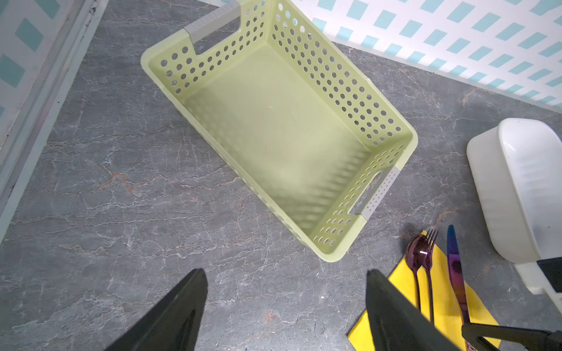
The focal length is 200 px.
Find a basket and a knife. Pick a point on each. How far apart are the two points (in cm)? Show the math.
Basket: pixel (284, 106), depth ≈ 32.5 cm
Knife: pixel (453, 257), depth ≈ 32.2 cm
Offset in the image plane ≈ 36.3 cm
Depth offset = 32.5 - 32.2 = 0.3 cm
Distance = sqrt(offset in the image plane^2 + depth offset^2) = sqrt(36.3^2 + 0.3^2) = 36.3 cm
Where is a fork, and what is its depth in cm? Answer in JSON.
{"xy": [432, 234], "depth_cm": 31.8}
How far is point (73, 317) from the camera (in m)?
0.21
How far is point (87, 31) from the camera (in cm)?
29.0
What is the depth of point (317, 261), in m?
0.28
